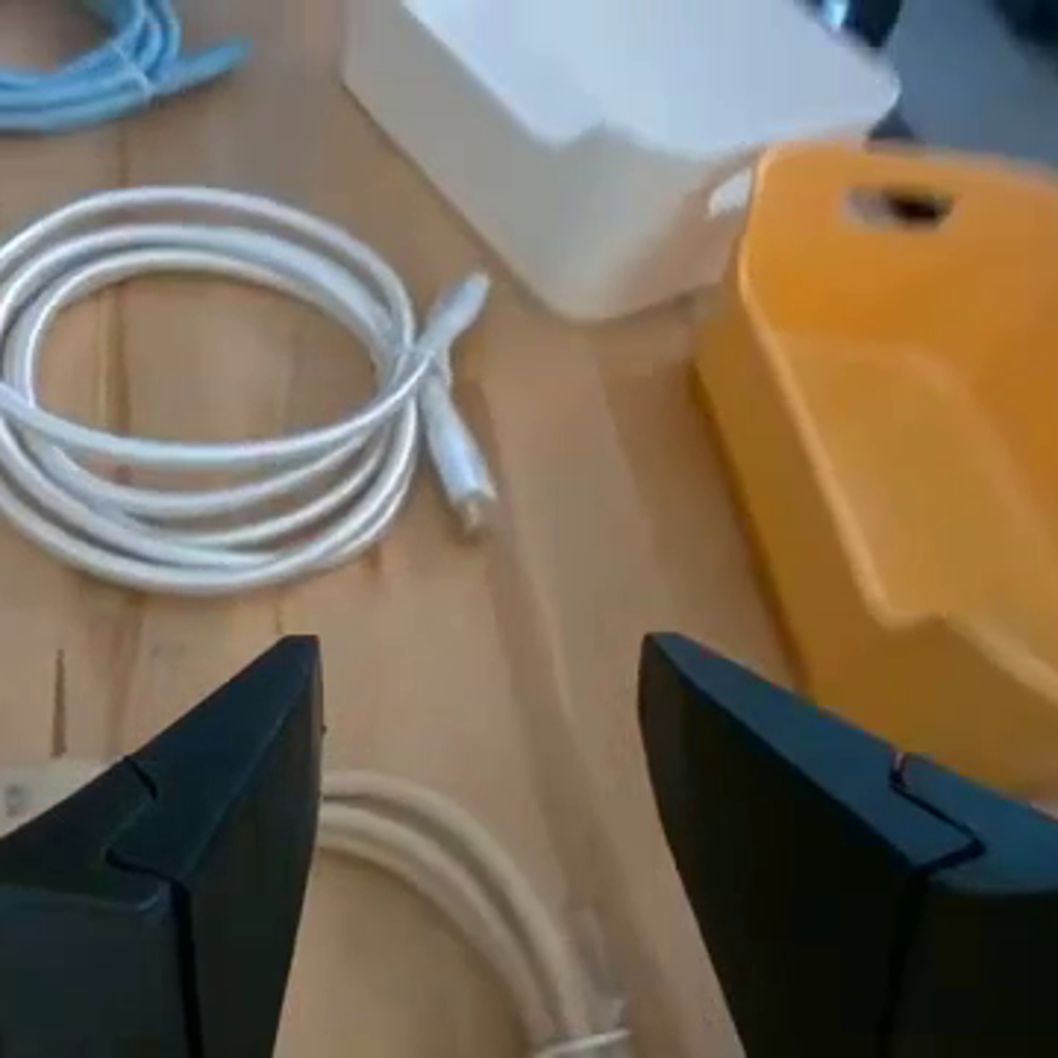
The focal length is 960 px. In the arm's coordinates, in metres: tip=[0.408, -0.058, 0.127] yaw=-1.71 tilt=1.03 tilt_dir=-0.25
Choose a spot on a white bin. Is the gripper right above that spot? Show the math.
White bin: pixel (695, 89)
Spot straight below the gripper: (355, 972)
Error right in the picture ≈ 0.123 m
Error up in the picture ≈ 0.336 m
Picture right, in the arm's axes = (cos(yaw), sin(yaw)) = (cos(-1.71), sin(-1.71)) = (-0.139, -0.990)
Picture up, in the arm's axes = (-sin(yaw), cos(yaw)) = (0.990, -0.139)
Move = error right · picture right + error up · picture up = 0.123 · (-0.139, -0.990) + 0.336 · (0.990, -0.139) = (0.316, -0.168) m
Target = tip + move = (0.408, -0.058) + (0.316, -0.168) = (0.724, -0.226) m
Distance to move = √(0.316² + (-0.168)²) = 0.358 m
Lined up (within 0.02 m)? 0.358 ≥ 0.02, so no
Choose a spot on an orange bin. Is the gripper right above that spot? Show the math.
Orange bin: pixel (1047, 504)
Spot straight below the gripper: (355, 972)
Error right in the picture ≈ 0.244 m
Error up in the picture ≈ 0.164 m
Picture right, in the arm's axes = (cos(yaw), sin(yaw)) = (cos(-1.71), sin(-1.71)) = (-0.139, -0.990)
Picture up, in the arm's axes = (-sin(yaw), cos(yaw)) = (0.990, -0.139)
Move = error right · picture right + error up · picture up = 0.244 · (-0.139, -0.990) + 0.164 · (0.990, -0.139) = (0.128, -0.264) m
Target = tip + move = (0.408, -0.058) + (0.128, -0.264) = (0.536, -0.322) m
Distance to move = √(0.128² + (-0.264)²) = 0.293 m
Lined up (within 0.02 m)? 0.293 ≥ 0.02, so no
